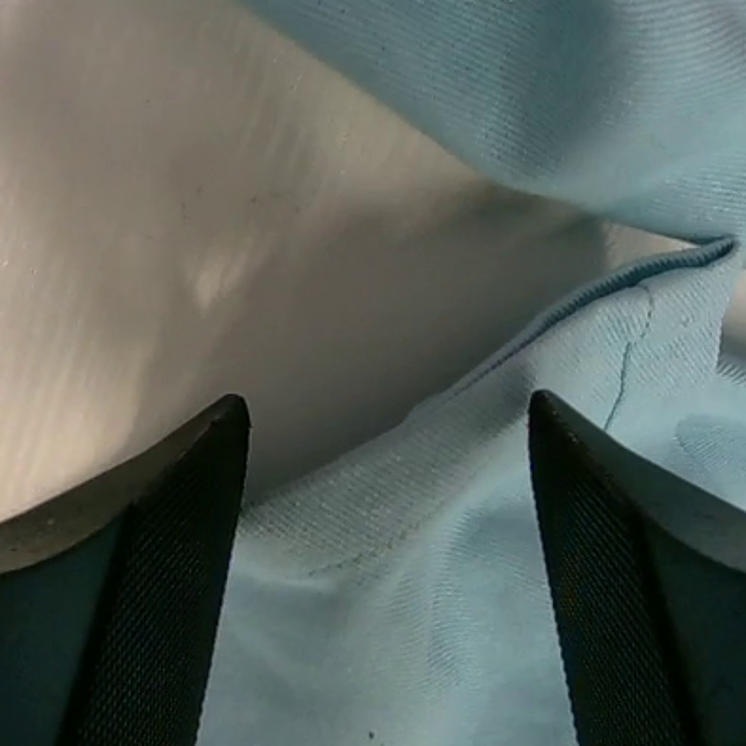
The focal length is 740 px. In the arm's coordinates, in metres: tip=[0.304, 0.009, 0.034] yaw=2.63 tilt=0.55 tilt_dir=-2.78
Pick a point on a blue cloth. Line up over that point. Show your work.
Blue cloth: at (722, 55)
Spot straight below the gripper: (341, 351)
Offset right in the image ≈ 0.061 m
Offset up in the image ≈ 0.065 m
Image right, in the arm's axes = (cos(yaw), sin(yaw)) = (cos(2.63), sin(2.63)) = (-0.872, 0.490)
Image up, in the arm's axes = (-sin(yaw), cos(yaw)) = (-0.490, -0.872)
Move = offset right × image right + offset up × image up = 0.061 × (-0.872, 0.490) + 0.065 × (-0.490, -0.872) = (-0.085, -0.027) m
Target = tip + move = (0.304, 0.009) + (-0.085, -0.027) = (0.219, -0.018) m
Length of the move = √((-0.085)² + (-0.027)²) = 0.089 m
Lined up before moving (within 0.02 m)? 0.089 ≥ 0.02, so no
